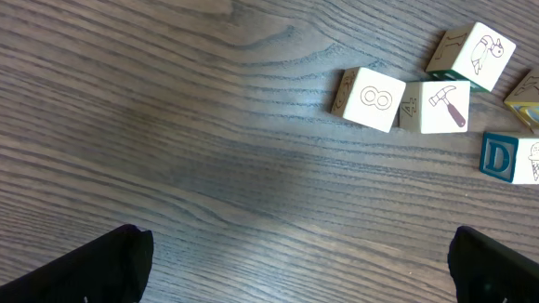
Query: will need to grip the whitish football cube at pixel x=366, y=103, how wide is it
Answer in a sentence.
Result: In reality, the whitish football cube at pixel x=366, y=103 is 37 mm wide.
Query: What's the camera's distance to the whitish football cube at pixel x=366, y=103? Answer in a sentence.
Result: Looking through the camera, the whitish football cube at pixel x=366, y=103 is about 171 mm away.
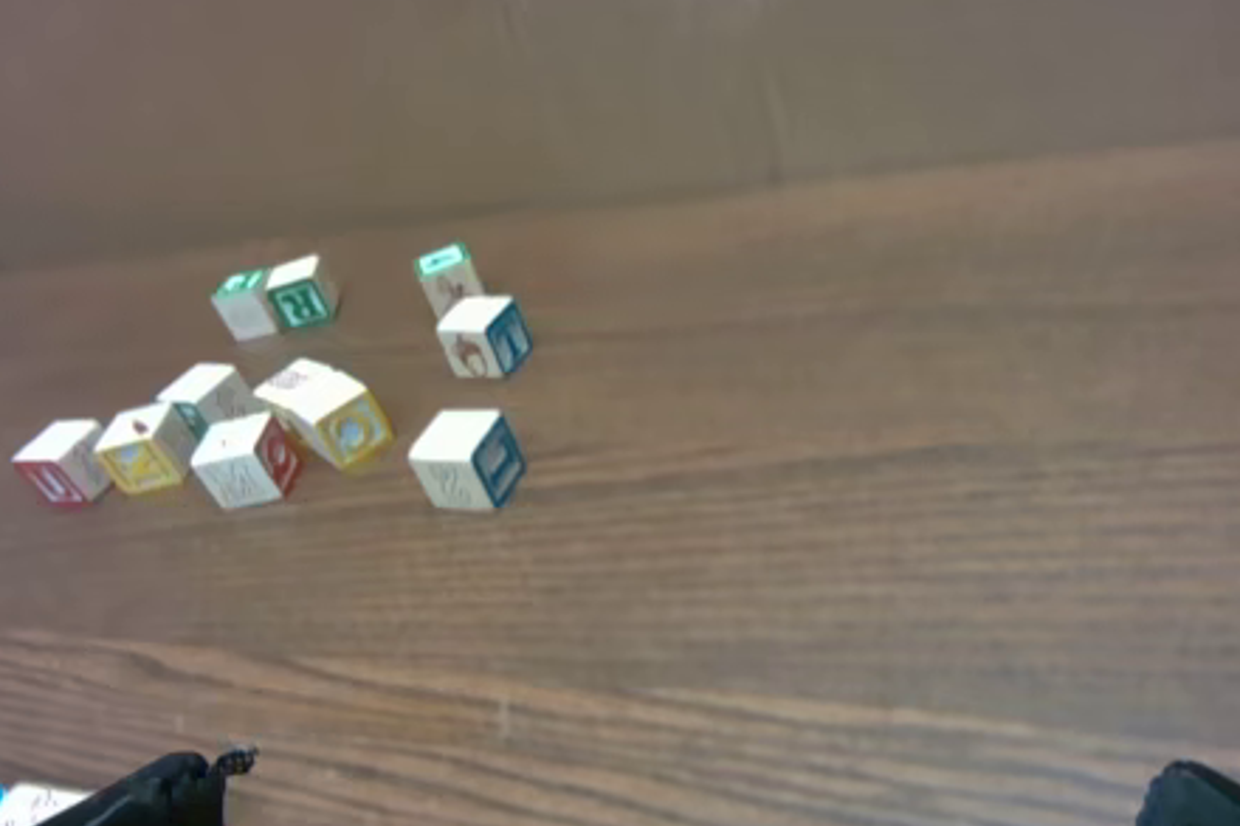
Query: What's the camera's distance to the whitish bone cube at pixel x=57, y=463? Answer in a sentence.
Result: Looking through the camera, the whitish bone cube at pixel x=57, y=463 is about 438 mm away.
